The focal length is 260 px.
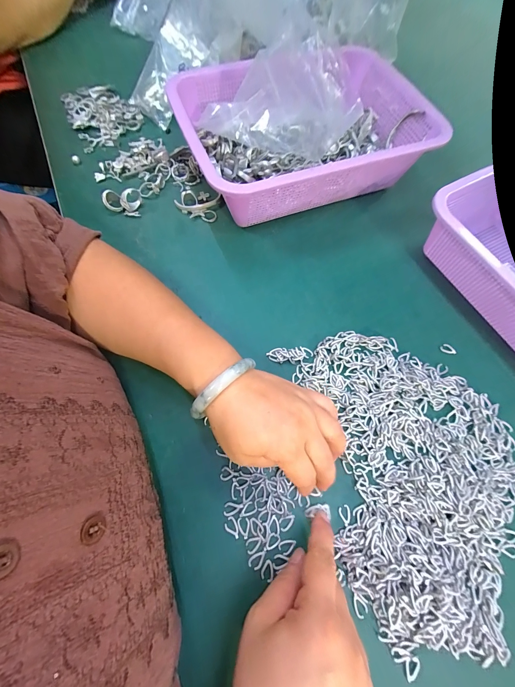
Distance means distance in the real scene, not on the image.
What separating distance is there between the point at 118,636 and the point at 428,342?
346mm

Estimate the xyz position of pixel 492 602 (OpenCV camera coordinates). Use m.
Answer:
(0.185, 0.204, 0.207)

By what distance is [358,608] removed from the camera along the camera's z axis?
20.7 centimetres

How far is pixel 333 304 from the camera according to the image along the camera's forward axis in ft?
1.03

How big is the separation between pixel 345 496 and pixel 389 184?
0.40m

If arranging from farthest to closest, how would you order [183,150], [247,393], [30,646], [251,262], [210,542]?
[183,150]
[251,262]
[210,542]
[247,393]
[30,646]

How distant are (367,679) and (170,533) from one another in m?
0.16

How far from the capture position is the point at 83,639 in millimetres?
119

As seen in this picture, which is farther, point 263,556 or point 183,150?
point 183,150

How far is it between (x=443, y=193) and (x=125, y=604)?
1.413 ft

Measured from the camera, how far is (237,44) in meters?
0.41

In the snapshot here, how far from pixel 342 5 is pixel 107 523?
66.2cm

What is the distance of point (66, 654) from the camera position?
0.11 m

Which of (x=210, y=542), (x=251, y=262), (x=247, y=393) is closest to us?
(x=247, y=393)

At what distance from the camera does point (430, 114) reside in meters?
0.33

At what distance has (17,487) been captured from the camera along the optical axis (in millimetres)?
125

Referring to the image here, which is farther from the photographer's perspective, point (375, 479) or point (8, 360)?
point (375, 479)

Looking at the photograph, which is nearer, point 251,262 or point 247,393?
point 247,393

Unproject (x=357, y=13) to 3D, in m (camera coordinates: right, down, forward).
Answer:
(0.147, -0.485, 0.386)

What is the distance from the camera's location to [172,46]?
38.4 centimetres

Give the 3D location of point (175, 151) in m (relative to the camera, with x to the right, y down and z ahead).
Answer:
(-0.118, -0.275, 0.377)

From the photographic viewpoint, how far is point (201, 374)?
20.3cm

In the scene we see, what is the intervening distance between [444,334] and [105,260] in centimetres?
36.3
